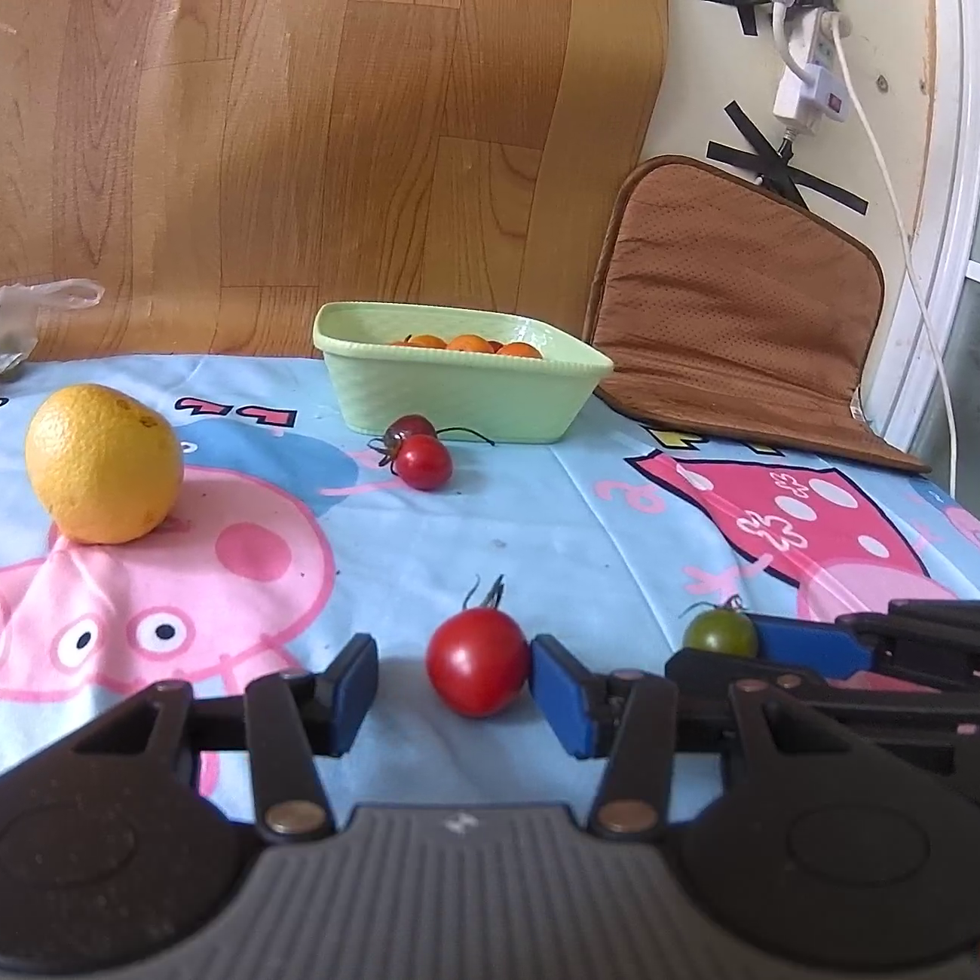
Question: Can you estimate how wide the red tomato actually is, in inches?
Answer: 1.1 in

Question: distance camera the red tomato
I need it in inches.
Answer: 5.6 in

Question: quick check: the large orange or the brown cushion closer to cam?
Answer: the large orange

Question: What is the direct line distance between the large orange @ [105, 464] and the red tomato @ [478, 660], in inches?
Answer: 5.5 in

